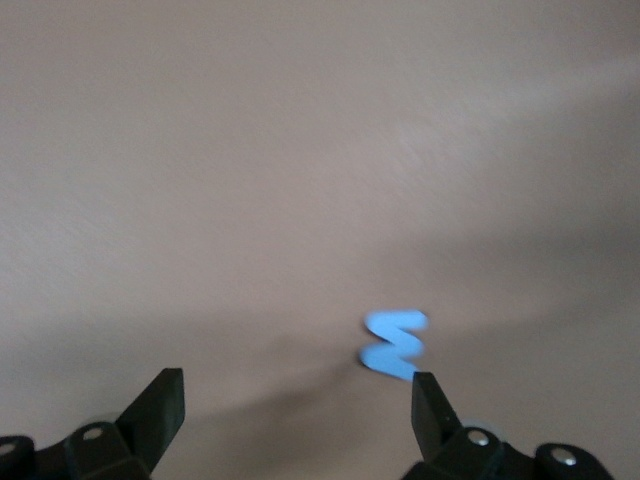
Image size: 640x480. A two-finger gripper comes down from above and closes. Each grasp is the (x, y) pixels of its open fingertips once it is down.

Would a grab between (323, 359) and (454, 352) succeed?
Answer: Yes

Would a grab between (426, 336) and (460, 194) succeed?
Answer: No

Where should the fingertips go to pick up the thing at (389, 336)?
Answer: [[384, 391], [401, 290]]

